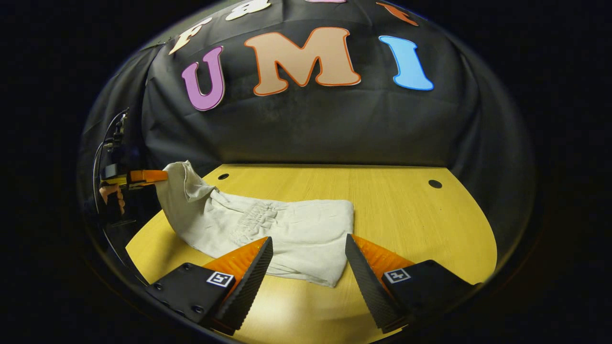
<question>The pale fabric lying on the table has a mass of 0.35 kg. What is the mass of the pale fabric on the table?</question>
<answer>The pale fabric has a mass of 0.35 kg.</answer>
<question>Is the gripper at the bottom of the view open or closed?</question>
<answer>It is open.</answer>
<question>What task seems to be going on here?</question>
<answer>A pale piece of cloth or clothing seems to be being handled, perhaps folded, on a table.</answer>
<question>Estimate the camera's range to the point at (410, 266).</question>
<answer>Approximately 6.5 cm.</answer>
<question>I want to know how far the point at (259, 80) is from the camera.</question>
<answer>Approximately 41.4 cm.</answer>
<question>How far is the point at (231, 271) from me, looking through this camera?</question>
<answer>Approximately 7.6 cm.</answer>
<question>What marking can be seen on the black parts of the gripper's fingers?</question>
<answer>Each has a small square black-and-white tag on it.</answer>
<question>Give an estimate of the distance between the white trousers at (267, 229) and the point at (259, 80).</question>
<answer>Approximately 52.3 cm.</answer>
